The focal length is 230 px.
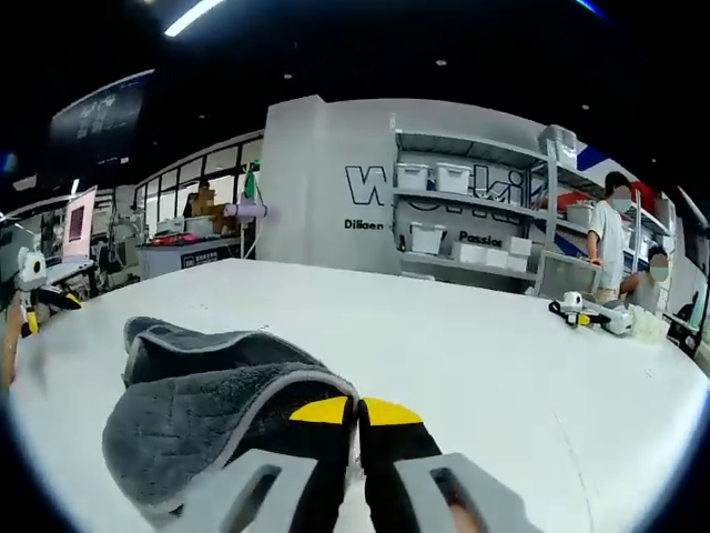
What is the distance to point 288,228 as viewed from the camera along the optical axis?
8.669 ft

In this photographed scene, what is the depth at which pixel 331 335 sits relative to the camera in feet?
1.35

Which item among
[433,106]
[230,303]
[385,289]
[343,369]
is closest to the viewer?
[343,369]

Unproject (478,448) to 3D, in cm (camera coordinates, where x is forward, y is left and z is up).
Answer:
(17.3, -12.6, -16.7)

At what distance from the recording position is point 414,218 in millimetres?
2390

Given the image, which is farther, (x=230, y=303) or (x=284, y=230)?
(x=284, y=230)

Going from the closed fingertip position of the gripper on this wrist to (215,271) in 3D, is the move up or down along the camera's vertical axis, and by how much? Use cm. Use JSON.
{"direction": "up", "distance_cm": 11.3}

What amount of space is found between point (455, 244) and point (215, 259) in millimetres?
2487

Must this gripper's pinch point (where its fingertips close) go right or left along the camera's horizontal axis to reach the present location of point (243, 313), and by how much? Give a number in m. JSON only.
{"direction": "left", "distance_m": 0.258}

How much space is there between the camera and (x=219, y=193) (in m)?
3.45

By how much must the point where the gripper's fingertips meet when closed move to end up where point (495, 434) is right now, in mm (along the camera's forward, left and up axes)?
(59, -143, -110)

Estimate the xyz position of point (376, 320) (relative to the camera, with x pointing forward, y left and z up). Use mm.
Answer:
(488, -44, -73)

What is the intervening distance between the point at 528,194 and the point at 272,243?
3081 millimetres

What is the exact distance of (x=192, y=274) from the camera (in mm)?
760

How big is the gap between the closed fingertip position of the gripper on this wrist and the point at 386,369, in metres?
0.21

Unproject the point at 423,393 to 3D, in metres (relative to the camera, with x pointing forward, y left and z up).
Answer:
(0.269, -0.086, -0.138)

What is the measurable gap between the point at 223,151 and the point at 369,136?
2862 mm

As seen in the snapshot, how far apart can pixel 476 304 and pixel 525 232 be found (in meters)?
2.17

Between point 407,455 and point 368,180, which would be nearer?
point 407,455

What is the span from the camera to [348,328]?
17.68 inches

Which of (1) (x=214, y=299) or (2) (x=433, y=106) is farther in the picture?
(2) (x=433, y=106)

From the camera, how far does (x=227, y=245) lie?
2.36 meters

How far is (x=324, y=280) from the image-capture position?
2.579 ft

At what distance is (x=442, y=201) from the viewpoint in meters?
2.27

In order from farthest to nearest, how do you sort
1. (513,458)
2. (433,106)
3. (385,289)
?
(433,106) → (385,289) → (513,458)

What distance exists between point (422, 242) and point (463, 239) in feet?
2.12

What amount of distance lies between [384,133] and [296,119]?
1.10 metres
